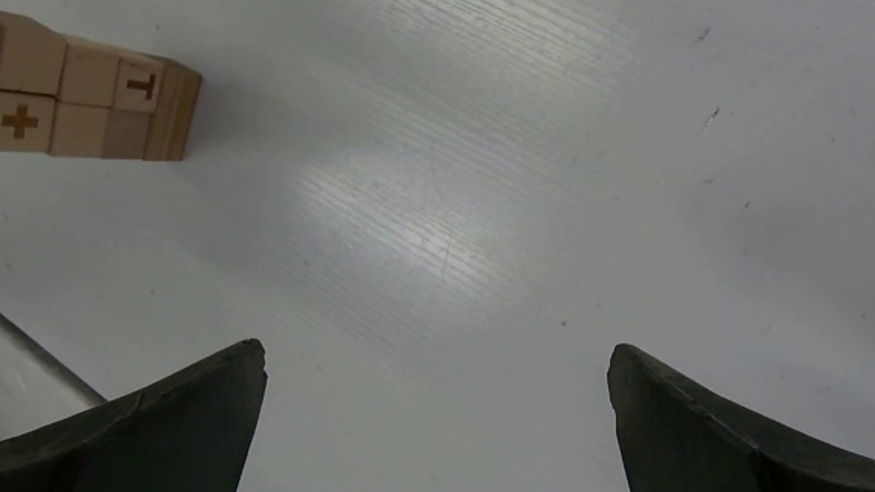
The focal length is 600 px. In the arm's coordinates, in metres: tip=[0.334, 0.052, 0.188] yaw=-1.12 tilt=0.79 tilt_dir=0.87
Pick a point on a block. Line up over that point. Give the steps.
Block: pixel (92, 62)
Where the gripper would land: (579, 264)
Error right in the image ≈ -0.242 m
Error up in the image ≈ 0.103 m
Image right, in the arm's axes = (cos(yaw), sin(yaw)) = (cos(-1.12), sin(-1.12)) = (0.436, -0.900)
Image up, in the arm's axes = (-sin(yaw), cos(yaw)) = (0.900, 0.436)
Move = error right × image right + error up × image up = -0.242 × (0.436, -0.900) + 0.103 × (0.900, 0.436) = (-0.013, 0.263) m
Goal = tip + move = (0.334, 0.052) + (-0.013, 0.263) = (0.321, 0.315) m
Distance to move = √((-0.013)² + 0.263²) = 0.263 m
Lined up before moving (within 0.02 m)? 0.263 ≥ 0.02, so no
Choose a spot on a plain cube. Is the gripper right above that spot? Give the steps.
Plain cube: pixel (23, 52)
Where the gripper would land: (579, 264)
Error right in the image ≈ -0.243 m
Error up in the image ≈ 0.102 m
Image right, in the arm's axes = (cos(yaw), sin(yaw)) = (cos(-1.12), sin(-1.12)) = (0.436, -0.900)
Image up, in the arm's axes = (-sin(yaw), cos(yaw)) = (0.900, 0.436)
Move = error right × image right + error up × image up = -0.243 × (0.436, -0.900) + 0.102 × (0.900, 0.436) = (-0.014, 0.263) m
Goal = tip + move = (0.334, 0.052) + (-0.014, 0.263) = (0.320, 0.315) m
Distance to move = √((-0.014)² + 0.263²) = 0.263 m
Lined up (within 0.02 m)? 0.263 ≥ 0.02, so no
